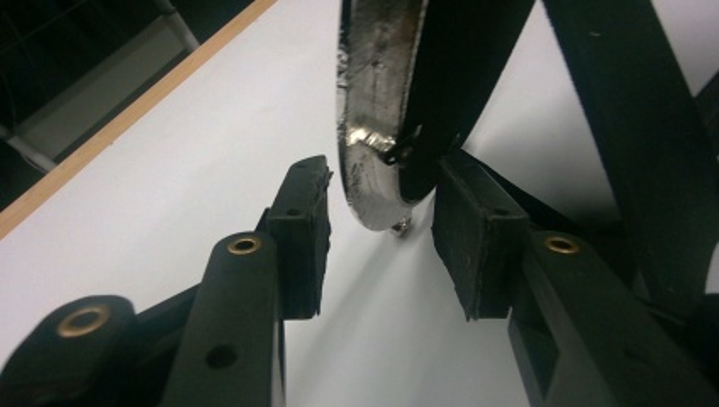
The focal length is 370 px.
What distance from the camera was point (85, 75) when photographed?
1420 millimetres

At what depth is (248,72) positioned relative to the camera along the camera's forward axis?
1.100 feet

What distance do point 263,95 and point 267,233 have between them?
0.243 meters

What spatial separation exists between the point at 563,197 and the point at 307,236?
0.129 m

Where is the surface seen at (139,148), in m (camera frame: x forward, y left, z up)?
(0.307, 0.184, 0.047)

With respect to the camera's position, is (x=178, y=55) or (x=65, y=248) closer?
(x=65, y=248)

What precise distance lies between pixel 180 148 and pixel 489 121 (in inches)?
8.95

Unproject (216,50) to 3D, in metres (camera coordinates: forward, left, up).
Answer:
(0.425, 0.167, 0.179)

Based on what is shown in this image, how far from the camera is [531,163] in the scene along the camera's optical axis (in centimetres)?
17.8

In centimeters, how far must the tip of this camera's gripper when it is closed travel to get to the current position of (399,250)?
6.9

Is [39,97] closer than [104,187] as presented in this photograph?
No

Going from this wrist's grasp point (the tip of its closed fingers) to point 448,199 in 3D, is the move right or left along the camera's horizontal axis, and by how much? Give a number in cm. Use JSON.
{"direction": "right", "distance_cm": 1.9}

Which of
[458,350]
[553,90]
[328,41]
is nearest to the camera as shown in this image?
[458,350]

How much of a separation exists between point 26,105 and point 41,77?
4.72 inches

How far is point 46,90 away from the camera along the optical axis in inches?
52.99

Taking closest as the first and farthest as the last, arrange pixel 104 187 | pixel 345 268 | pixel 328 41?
1. pixel 345 268
2. pixel 104 187
3. pixel 328 41

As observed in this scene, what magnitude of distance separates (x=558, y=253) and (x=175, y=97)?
367 mm

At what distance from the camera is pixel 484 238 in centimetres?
7.8

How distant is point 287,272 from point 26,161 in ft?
5.585

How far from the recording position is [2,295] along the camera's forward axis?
0.237m

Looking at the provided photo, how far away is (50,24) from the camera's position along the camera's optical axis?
1332mm

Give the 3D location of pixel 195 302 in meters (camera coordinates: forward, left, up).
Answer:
(0.062, 0.028, -0.017)

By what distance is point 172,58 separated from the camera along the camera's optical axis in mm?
1592

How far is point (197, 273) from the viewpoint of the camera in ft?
0.649

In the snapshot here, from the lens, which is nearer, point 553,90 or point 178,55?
point 553,90

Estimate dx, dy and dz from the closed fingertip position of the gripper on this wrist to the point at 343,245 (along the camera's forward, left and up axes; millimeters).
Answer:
(74, 13, -25)

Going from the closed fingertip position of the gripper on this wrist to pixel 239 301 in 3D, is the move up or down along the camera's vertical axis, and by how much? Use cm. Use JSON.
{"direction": "down", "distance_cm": 2.1}
